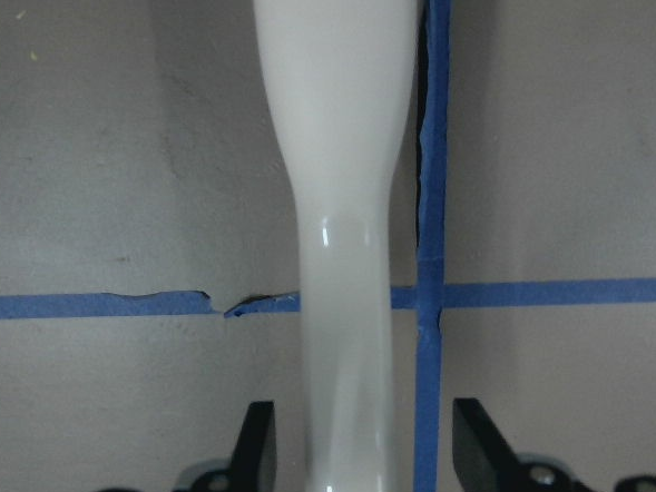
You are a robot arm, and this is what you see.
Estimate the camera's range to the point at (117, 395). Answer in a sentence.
The range from the camera to the point at (117, 395) is 0.214 metres.
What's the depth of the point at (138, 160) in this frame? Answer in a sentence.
The point at (138, 160) is at a depth of 0.182 metres.
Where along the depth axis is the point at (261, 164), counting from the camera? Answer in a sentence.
From the viewpoint of this photo, the point at (261, 164) is 0.181 metres away.
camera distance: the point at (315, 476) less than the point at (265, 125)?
Yes
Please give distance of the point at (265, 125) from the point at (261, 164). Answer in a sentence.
The 3D distance between the point at (265, 125) and the point at (261, 164) comes to 0.014 metres.
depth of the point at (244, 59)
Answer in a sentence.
The picture puts the point at (244, 59) at a depth of 0.170 metres.
